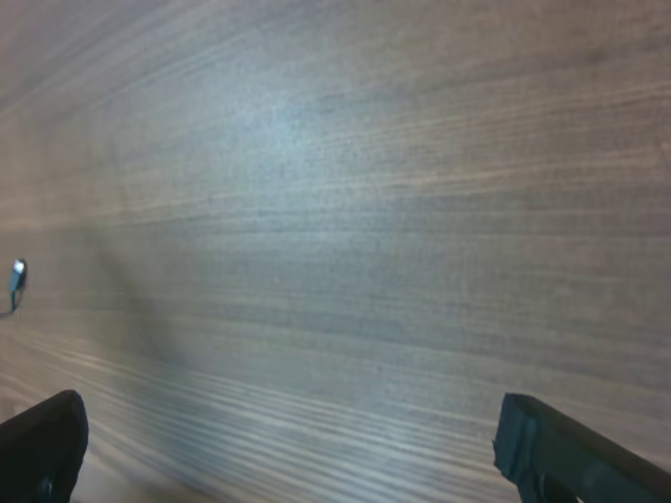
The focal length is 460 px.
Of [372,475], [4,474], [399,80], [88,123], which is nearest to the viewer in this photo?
[4,474]

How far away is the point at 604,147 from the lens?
197 millimetres

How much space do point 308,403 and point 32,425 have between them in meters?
0.24

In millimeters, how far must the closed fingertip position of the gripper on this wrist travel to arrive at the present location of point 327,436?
223

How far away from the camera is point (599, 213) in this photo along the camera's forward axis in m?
0.20

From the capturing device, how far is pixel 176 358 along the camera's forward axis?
0.37m

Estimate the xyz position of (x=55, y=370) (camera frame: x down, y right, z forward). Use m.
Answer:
(0.137, -0.321, 0.493)

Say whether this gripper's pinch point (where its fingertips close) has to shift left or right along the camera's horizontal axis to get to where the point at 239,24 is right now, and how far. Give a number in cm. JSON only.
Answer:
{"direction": "left", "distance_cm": 5.3}

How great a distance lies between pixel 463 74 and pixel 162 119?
8.75 inches

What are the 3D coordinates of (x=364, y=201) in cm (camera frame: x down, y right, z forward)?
(-2.8, 1.6, 25.8)

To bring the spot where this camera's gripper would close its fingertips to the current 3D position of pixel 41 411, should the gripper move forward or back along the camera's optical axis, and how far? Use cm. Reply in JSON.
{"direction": "back", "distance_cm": 1.9}

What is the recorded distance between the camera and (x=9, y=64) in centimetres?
44.1

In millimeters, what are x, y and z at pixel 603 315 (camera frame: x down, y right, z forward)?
(28, 117, 207)

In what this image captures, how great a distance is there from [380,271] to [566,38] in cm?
13.9

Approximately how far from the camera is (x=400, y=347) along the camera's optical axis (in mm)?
261

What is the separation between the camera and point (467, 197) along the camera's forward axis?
0.23 m

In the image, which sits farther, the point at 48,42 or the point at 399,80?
the point at 48,42

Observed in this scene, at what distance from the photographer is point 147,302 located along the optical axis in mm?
378

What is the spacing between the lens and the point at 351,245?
266 millimetres

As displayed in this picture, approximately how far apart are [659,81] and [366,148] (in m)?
0.13

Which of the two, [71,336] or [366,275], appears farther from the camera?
[71,336]

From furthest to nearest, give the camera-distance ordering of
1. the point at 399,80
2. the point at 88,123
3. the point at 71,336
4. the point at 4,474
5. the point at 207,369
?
the point at 71,336 → the point at 88,123 → the point at 207,369 → the point at 399,80 → the point at 4,474

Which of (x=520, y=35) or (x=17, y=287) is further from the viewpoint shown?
(x=17, y=287)

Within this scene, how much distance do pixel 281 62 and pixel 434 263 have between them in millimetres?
149

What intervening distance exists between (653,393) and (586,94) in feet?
0.43

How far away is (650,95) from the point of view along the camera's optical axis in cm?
18.6

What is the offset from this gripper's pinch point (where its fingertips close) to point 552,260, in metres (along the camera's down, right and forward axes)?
(-0.030, 0.106, 0.119)
